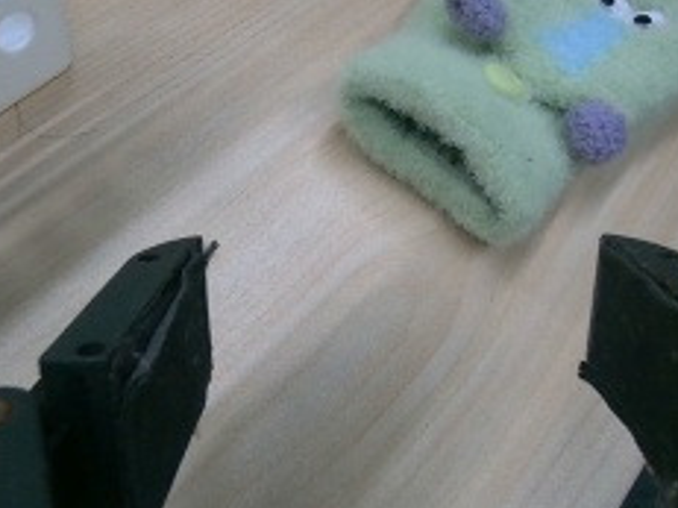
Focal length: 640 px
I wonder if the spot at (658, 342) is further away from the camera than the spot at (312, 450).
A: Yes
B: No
B: No
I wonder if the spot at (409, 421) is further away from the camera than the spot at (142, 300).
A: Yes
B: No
A: Yes
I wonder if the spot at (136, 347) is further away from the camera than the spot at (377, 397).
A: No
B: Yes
A: No
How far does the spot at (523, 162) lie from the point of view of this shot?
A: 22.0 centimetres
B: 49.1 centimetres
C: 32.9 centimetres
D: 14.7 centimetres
D: 14.7 centimetres
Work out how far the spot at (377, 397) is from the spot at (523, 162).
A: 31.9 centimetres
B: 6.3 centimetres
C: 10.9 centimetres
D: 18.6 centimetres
B: 6.3 centimetres
